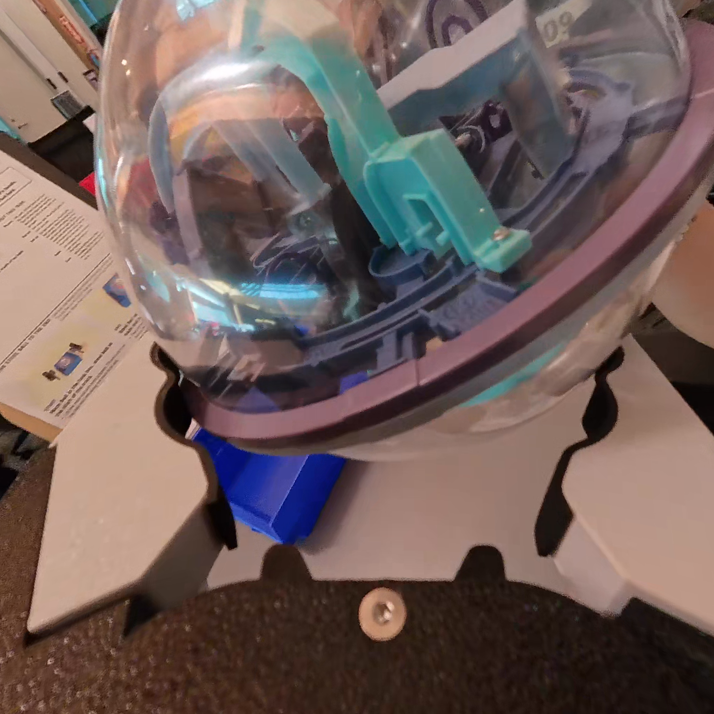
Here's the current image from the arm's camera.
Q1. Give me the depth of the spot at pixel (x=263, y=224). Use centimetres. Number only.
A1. 8

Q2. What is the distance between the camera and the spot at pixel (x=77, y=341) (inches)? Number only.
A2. 22

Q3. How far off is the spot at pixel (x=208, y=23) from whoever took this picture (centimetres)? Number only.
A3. 8

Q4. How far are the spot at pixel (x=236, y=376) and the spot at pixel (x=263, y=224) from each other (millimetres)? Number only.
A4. 33

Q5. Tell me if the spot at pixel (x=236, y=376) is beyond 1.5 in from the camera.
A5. Yes.

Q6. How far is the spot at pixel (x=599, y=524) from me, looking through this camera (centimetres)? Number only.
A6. 6

